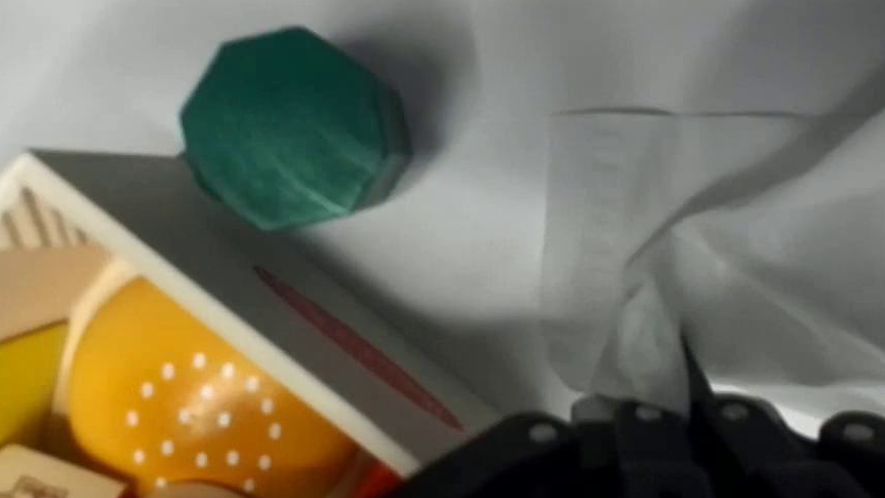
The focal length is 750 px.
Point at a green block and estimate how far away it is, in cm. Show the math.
Position in the image: (294, 128)
Endpoints: (241, 214), (347, 55)
Size in the image = sqrt((347 - 241)^2 + (214 - 55)^2) = 191 px
Real size: about 3.5 cm
Depth = focal length * real size / size in the image = 750 * 3.5 / 191 = 13.7 cm
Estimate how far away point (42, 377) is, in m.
0.176
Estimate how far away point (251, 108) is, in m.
0.132
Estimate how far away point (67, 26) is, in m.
0.173
